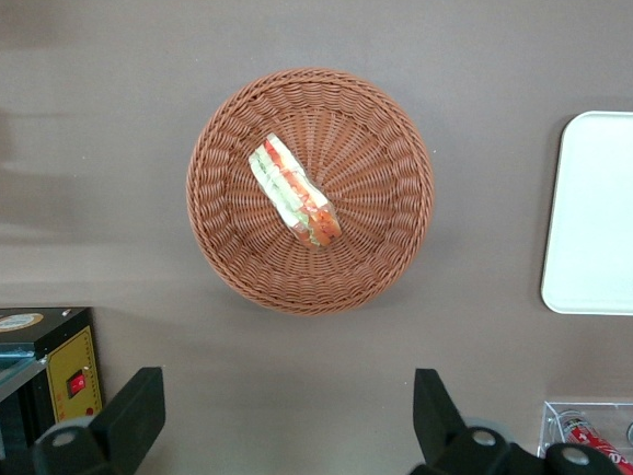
Prompt: What is the distance between the camera and the point at (345, 324) (inches)? Number only.
Response: 23.3

Prompt: Q: distance between the point at (575, 210) and the point at (226, 37) (inches)? Number only.
Response: 19.6

Prompt: What depth would a depth sensor at the camera report for the basket @ (233, 245) (inches)? Number only.
Response: 21.6

